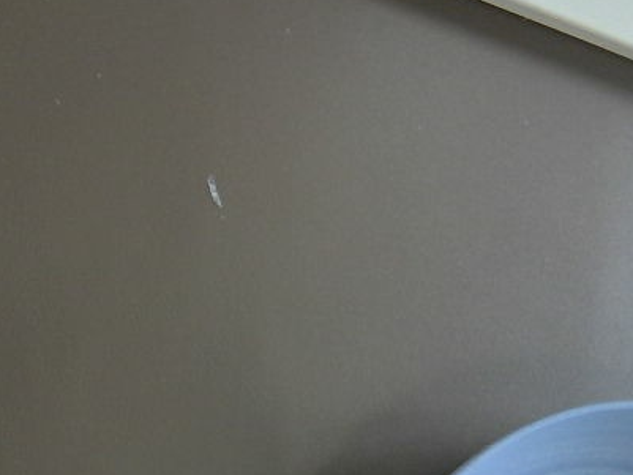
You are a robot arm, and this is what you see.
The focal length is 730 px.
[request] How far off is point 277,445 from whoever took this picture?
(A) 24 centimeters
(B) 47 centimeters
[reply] A
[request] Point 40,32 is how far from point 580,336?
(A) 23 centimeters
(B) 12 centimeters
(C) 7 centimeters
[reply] A
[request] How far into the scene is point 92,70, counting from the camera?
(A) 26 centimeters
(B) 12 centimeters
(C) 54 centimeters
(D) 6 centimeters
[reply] A
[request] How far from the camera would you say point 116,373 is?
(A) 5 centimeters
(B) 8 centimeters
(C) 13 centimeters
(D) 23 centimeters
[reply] D
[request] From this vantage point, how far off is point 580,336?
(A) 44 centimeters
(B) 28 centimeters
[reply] B
